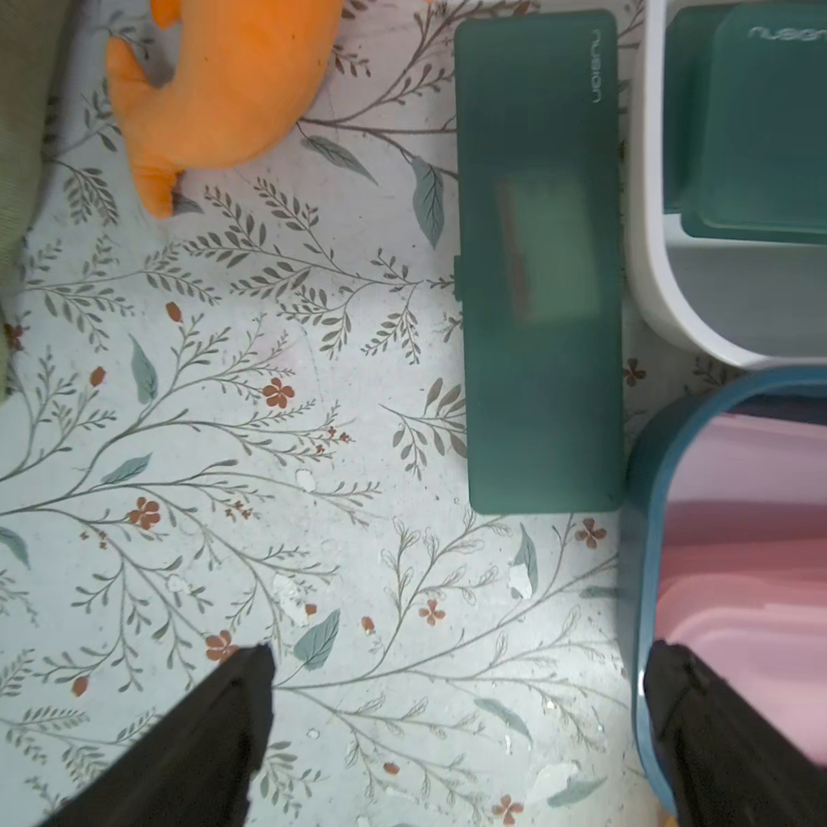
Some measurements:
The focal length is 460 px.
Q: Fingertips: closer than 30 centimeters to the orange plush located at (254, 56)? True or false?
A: True
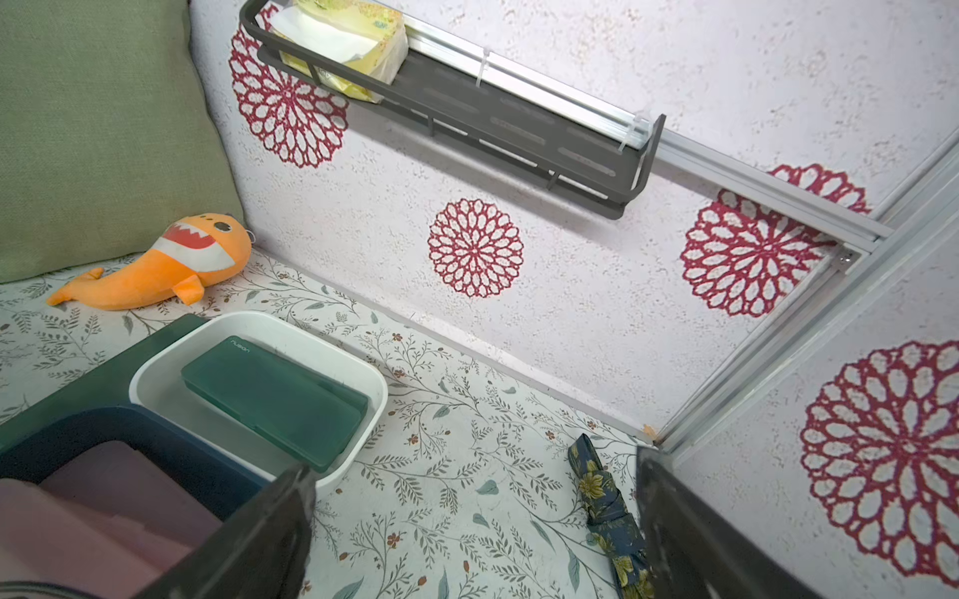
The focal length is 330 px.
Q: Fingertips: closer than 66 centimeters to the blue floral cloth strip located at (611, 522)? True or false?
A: True
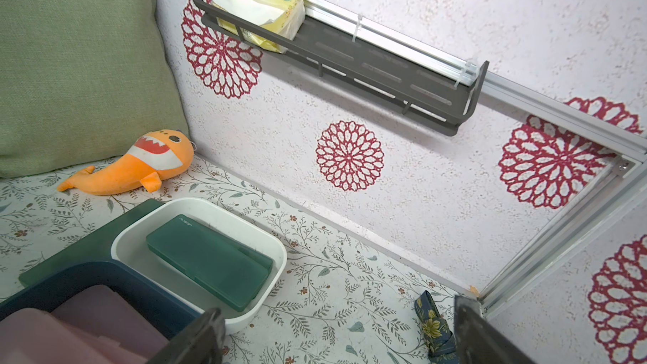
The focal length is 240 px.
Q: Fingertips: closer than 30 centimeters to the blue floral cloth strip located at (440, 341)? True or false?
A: False
